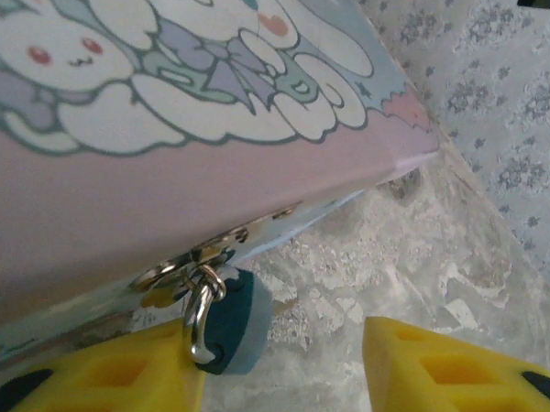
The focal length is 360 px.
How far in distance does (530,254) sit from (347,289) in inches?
15.67

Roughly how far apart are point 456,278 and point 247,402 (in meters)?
0.195

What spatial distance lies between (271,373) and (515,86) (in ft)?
1.512

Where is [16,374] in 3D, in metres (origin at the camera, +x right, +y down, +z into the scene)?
(-0.058, 0.038, 0.081)

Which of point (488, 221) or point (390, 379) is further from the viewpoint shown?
point (488, 221)

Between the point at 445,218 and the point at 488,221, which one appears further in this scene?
the point at 488,221

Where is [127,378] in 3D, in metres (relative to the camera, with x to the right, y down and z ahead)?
(-0.030, 0.035, 0.072)

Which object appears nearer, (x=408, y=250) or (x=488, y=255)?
(x=408, y=250)

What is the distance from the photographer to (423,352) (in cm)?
7.0

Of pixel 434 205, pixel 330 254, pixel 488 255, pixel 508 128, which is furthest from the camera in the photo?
pixel 508 128

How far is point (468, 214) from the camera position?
1.090 feet

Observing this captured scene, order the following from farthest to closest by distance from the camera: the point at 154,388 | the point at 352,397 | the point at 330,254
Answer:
the point at 330,254, the point at 352,397, the point at 154,388

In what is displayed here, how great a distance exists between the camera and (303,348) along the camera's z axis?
136 millimetres

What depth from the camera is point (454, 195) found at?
1.087 ft

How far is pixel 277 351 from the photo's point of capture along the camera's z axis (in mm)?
128

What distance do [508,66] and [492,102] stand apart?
0.043m

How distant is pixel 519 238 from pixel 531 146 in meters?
0.115

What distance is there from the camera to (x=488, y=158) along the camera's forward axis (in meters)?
0.453

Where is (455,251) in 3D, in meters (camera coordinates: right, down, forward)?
(0.137, 0.034, 0.270)

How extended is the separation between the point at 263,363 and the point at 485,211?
1.104 feet

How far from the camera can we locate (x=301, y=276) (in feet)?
0.504

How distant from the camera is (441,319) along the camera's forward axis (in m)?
0.210

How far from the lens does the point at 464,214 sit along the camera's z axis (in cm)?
32.3
